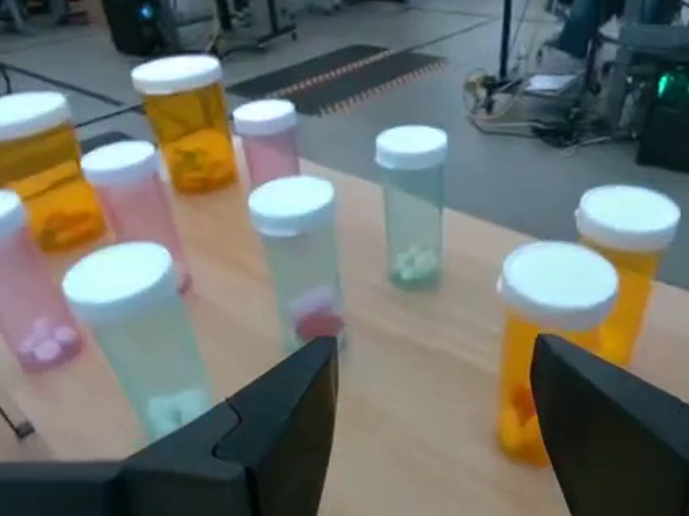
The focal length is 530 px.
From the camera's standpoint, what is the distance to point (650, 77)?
2303mm

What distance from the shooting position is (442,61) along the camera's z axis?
3860 mm

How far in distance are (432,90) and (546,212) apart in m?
1.613

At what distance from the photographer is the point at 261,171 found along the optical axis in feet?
0.849

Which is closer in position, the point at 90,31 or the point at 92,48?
the point at 92,48

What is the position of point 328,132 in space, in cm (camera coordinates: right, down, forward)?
(-8.2, -69.3, 294.3)

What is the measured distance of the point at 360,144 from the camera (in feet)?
9.150

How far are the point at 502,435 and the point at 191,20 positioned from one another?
5159 millimetres

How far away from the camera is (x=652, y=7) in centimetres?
232.1

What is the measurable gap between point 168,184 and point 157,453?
0.935 feet

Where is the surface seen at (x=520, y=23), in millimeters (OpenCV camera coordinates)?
(1147, -1525, 3350)

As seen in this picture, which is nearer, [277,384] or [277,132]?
[277,384]

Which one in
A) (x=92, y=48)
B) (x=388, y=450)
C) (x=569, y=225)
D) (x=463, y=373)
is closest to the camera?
(x=388, y=450)

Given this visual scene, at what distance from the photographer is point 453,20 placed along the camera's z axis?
4.710 metres

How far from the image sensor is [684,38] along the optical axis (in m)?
2.203

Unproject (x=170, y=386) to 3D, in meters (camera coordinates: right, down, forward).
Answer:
(-0.052, 0.039, 0.163)

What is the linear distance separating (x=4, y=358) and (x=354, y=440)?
0.478ft

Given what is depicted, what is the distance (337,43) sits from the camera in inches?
174.62

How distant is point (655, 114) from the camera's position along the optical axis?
2.261 meters

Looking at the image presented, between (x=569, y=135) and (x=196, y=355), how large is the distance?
2787 millimetres

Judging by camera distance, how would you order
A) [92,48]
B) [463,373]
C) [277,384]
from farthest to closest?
[92,48] > [463,373] > [277,384]

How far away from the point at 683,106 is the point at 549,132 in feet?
2.086

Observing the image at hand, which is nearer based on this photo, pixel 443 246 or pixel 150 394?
pixel 150 394
